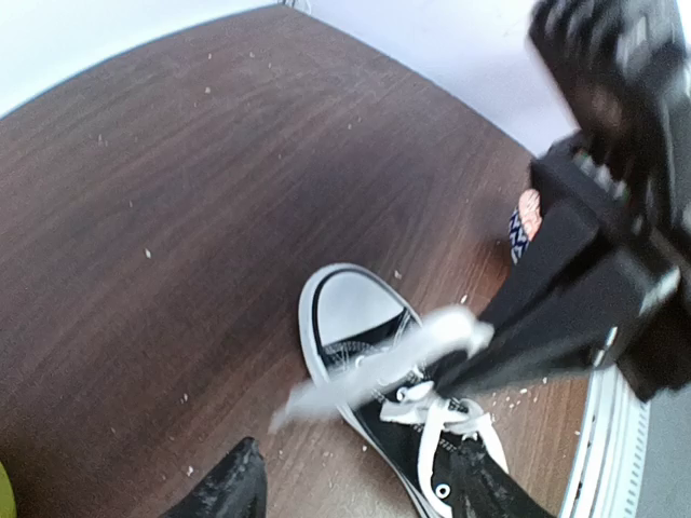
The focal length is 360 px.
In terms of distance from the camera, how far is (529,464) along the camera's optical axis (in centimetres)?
25.9

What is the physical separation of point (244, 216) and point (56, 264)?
0.531ft

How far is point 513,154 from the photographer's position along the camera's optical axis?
0.51 metres

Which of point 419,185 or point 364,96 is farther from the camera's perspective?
point 364,96

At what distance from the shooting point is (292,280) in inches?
10.96

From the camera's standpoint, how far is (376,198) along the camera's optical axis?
35.5 cm

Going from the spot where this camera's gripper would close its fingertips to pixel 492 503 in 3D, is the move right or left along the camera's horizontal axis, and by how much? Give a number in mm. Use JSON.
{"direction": "right", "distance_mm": 28}

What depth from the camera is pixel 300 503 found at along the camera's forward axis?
198mm

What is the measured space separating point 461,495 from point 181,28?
2.015 feet

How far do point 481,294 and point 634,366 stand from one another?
231mm

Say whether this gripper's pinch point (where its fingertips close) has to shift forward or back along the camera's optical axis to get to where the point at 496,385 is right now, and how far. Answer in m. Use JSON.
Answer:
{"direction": "forward", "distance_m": 0.022}

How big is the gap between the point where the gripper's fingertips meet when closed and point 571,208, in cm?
10.1

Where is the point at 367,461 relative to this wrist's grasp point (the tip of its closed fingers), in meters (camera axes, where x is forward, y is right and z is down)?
(0.133, 0.008, 0.078)

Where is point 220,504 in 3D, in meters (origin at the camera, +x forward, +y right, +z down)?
(0.063, -0.029, 0.050)

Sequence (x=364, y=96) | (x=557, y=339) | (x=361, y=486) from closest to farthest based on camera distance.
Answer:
(x=557, y=339) → (x=361, y=486) → (x=364, y=96)

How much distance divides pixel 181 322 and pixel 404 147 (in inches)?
12.38

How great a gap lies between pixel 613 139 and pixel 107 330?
11.02 inches

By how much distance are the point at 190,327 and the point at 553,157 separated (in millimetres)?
235

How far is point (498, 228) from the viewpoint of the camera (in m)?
0.40

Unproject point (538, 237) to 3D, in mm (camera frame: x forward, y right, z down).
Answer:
(108, 60, -10)

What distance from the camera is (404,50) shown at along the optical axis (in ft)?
1.89

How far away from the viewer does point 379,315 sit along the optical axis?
244 mm

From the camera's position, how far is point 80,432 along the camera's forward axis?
0.556ft

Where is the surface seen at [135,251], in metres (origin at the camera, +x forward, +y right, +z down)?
(0.244, -0.168, -0.014)

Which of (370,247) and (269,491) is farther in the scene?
(370,247)

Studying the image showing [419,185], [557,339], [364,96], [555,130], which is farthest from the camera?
[555,130]
